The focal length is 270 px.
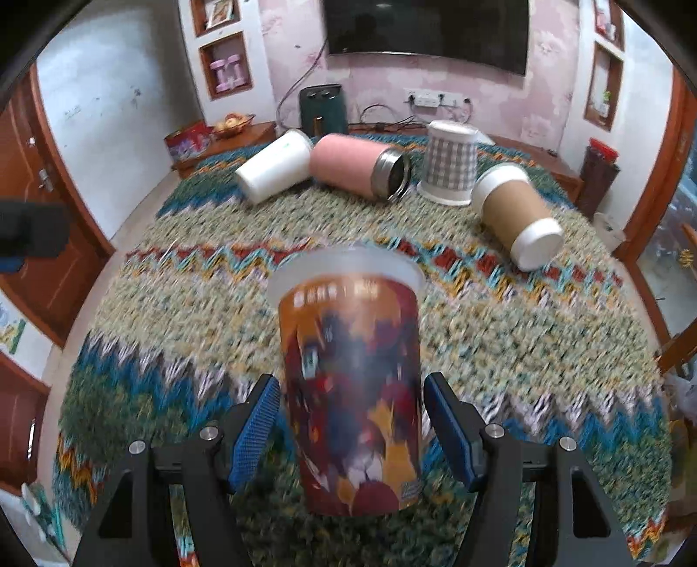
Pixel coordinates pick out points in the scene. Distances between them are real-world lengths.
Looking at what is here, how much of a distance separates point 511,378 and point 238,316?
21.0cm

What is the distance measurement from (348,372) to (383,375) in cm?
1.4

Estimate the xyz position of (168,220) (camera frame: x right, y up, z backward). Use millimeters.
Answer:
(-267, 126, -309)

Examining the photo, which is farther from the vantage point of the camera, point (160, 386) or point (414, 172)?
point (414, 172)

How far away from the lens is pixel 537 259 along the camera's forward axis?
19.0 centimetres

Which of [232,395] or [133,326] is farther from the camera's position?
[133,326]

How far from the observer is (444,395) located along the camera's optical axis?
0.095 metres

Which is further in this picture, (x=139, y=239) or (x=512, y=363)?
(x=139, y=239)

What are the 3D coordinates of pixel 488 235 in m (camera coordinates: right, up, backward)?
(0.134, 0.071, -0.236)

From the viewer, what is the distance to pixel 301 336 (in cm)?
10.8

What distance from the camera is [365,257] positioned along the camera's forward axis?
11.5cm

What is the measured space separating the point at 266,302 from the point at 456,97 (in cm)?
157.5

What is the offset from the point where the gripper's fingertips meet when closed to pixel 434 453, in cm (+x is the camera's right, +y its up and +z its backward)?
(4.8, -5.0, -0.9)

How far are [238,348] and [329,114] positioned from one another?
1226mm

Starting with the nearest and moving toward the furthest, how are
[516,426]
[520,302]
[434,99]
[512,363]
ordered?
[516,426] → [512,363] → [520,302] → [434,99]

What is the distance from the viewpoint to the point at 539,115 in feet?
3.298

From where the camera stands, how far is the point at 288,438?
14.9 cm

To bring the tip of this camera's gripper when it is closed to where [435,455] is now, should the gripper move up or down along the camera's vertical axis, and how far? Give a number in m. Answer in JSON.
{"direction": "down", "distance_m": 0.051}

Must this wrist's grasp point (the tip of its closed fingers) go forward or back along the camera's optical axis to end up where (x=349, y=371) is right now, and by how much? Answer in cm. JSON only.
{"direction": "back", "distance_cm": 3.0}

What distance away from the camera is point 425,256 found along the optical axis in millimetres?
220

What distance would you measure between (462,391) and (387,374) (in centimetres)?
8.4

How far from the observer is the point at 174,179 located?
1.969 m

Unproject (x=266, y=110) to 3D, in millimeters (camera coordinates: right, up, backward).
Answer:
(-473, 1084, -1136)

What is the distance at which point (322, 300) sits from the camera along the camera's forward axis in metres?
0.108

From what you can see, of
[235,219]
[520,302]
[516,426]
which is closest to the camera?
[516,426]

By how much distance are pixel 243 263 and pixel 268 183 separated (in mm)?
103

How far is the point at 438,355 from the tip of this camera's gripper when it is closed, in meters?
0.072
